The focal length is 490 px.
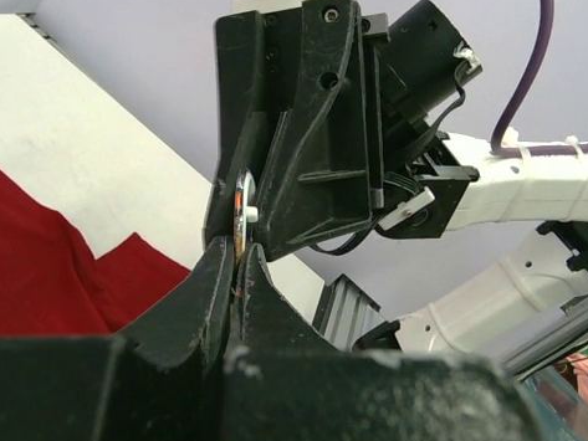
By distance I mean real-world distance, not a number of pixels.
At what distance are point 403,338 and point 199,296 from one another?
19.19 inches

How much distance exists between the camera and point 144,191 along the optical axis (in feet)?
2.25

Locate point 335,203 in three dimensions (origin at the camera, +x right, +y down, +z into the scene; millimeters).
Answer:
(18, -8, 218)

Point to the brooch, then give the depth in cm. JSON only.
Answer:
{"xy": [245, 210], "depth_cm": 14.9}

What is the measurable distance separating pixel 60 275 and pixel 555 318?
27.90 inches

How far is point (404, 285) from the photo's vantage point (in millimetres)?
887

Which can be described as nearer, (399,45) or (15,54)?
(399,45)

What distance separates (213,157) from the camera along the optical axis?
87.3cm

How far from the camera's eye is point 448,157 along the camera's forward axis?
0.36 m

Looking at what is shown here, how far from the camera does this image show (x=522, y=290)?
490 millimetres

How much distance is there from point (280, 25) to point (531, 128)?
0.59m

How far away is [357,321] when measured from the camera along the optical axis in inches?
32.75

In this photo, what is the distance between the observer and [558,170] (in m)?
0.38

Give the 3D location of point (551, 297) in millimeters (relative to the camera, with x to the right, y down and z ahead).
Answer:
(243, 72, 484)

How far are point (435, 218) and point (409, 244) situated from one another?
0.52 m

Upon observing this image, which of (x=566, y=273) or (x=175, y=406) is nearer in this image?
(x=175, y=406)

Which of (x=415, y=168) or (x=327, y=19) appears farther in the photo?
(x=415, y=168)

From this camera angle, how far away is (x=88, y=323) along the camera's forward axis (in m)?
0.46
